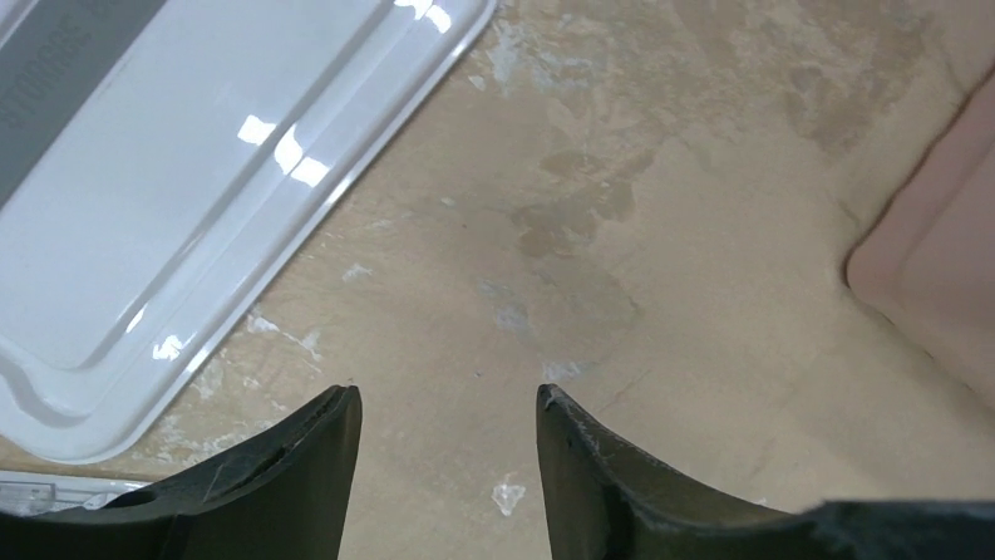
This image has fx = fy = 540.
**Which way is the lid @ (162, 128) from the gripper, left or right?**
Left, no doubt.

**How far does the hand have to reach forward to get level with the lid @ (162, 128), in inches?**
That'd be 5 inches.

